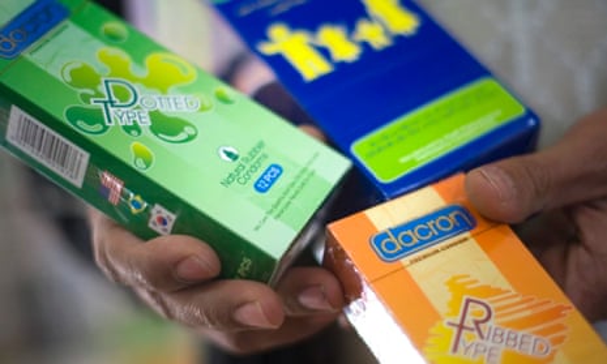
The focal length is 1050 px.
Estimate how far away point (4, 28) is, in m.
0.350
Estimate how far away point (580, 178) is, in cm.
36.9
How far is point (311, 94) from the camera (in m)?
0.377
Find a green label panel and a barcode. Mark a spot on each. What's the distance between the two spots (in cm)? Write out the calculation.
Green label panel: at (436, 129), depth ~ 36.9 cm
Barcode: at (47, 146), depth ~ 34.0 cm
Offset across the image ~ 12.9 cm
Depth offset = 36.9 - 34.0 = 2.9 cm
Distance = sqrt(offset across the image**2 + depth offset**2) = sqrt(12.9**2 + 2.9**2) = 13.2 cm
